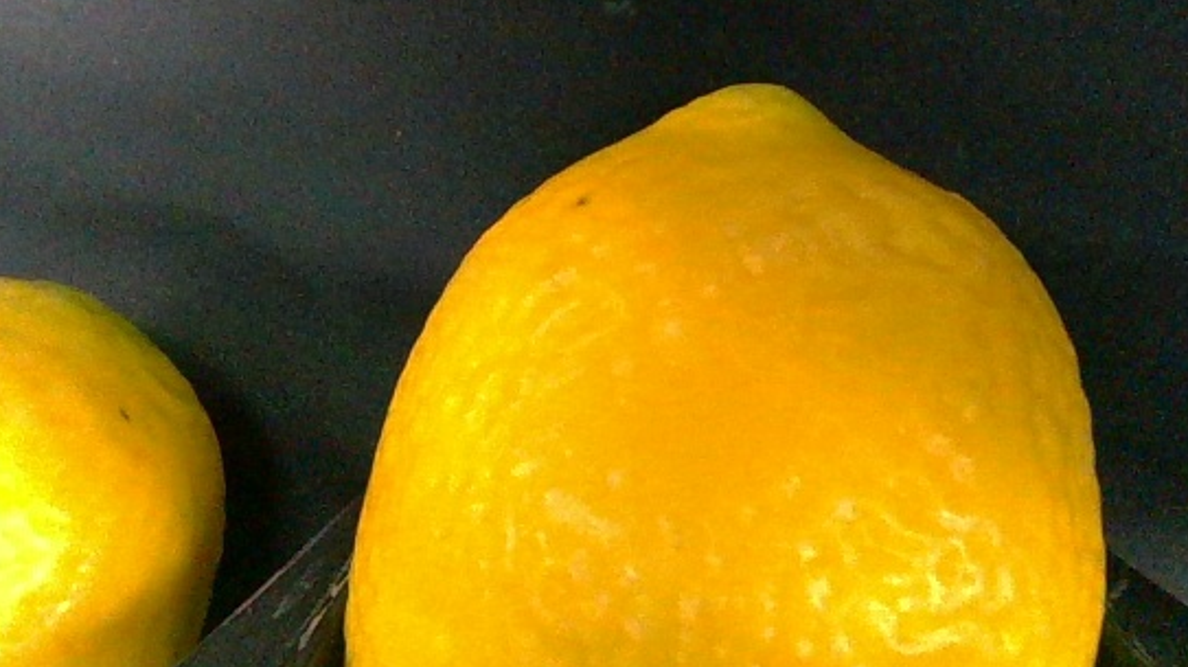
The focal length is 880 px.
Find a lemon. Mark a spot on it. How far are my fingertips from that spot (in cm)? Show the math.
Where the fingertips would meet: pixel (680, 506), depth ~ 10.0 cm
Lemon: pixel (726, 431), depth ~ 6.0 cm
Ahead = object depth - fingertip depth = 6.0 - 10.0 = -4.0 cm
Right of the fingertips ~ 0.0 cm
Down from the fingertips ~ -1.4 cm
Distance = sqrt(ahead**2 + right**2 + down**2) = sqrt((-4.0)**2 + 0.0**2 + (-1.4)**2) = 4.2 cm
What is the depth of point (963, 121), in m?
0.124
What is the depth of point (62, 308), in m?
0.095
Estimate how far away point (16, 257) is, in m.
0.129
